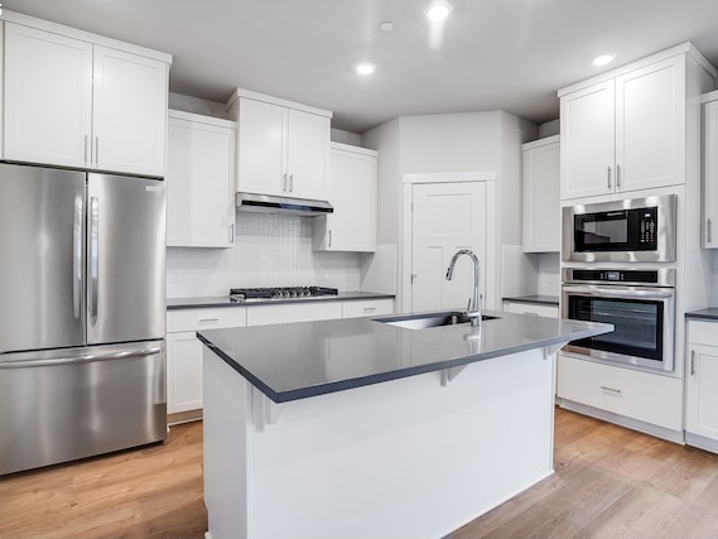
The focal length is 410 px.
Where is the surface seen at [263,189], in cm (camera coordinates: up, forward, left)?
(69, 350, 83)

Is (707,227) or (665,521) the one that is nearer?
(665,521)

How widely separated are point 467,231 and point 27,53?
3.46 meters

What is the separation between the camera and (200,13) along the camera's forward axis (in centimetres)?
235

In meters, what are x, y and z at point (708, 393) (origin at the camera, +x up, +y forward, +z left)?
(-0.78, 2.64, -2.21)

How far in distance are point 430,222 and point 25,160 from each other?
3104 mm

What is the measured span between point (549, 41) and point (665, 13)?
60 cm

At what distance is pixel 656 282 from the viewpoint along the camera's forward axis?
2.83m

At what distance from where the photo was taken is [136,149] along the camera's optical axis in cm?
269

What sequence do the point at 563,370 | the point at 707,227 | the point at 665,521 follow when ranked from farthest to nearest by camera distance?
the point at 563,370 > the point at 707,227 > the point at 665,521

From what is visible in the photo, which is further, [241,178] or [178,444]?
[241,178]

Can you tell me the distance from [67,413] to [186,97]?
2643mm

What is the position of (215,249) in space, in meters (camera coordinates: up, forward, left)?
(0.18, 3.62, 1.29)

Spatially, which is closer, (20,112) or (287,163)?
(20,112)

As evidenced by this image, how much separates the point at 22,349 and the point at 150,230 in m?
0.95

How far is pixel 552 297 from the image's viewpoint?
391cm

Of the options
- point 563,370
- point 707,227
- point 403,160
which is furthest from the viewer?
point 403,160

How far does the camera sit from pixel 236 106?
3.43 metres

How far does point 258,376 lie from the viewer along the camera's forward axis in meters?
1.10

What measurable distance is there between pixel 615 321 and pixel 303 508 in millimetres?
2718

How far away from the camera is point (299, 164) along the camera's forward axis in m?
3.70

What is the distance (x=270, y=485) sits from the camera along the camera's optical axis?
130cm

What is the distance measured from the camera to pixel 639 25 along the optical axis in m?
2.50
